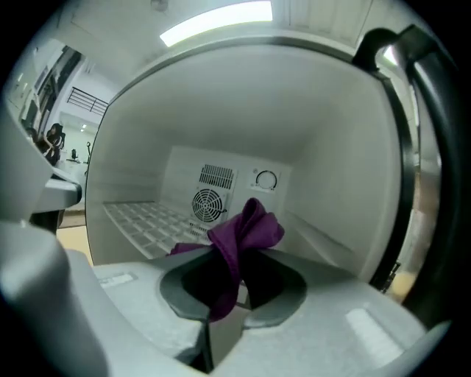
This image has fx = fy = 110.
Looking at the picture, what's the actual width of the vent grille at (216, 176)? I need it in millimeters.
48 millimeters

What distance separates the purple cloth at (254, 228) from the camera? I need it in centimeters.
9.6 centimeters

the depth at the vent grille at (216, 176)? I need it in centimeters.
26.5 centimeters

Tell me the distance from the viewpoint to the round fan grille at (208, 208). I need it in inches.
10.1 inches

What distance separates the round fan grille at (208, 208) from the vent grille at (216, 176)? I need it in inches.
3.1 inches

